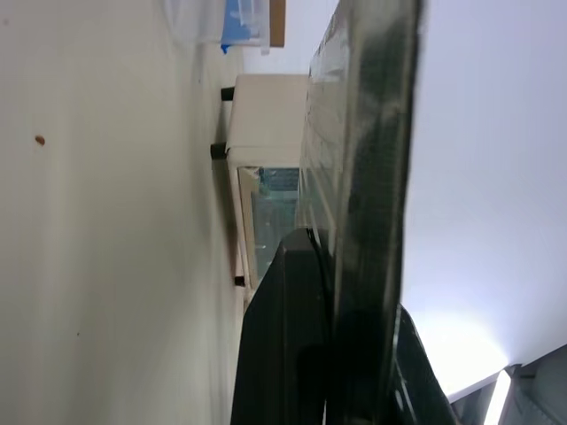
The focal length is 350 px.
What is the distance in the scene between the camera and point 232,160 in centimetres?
32.7

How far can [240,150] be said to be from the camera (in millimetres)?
330

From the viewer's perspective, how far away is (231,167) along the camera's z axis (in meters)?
0.33

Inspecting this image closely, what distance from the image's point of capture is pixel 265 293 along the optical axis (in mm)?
68

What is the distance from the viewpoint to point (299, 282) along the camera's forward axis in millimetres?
67
